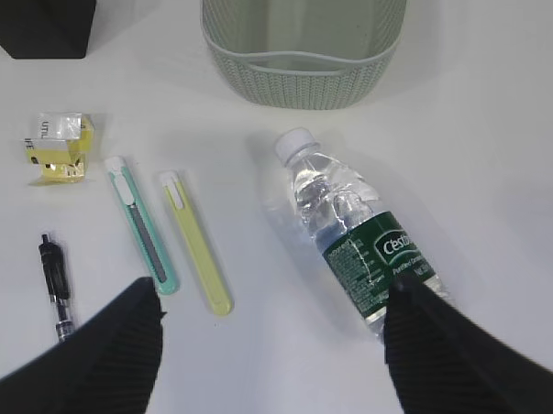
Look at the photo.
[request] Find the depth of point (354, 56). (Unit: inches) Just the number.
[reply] 16.4
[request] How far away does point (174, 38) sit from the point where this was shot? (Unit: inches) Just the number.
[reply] 17.1
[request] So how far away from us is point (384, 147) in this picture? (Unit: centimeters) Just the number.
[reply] 38.9
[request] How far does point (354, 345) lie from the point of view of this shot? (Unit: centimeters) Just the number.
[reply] 34.3
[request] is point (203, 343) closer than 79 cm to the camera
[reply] Yes
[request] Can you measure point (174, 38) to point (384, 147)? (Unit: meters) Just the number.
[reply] 0.226
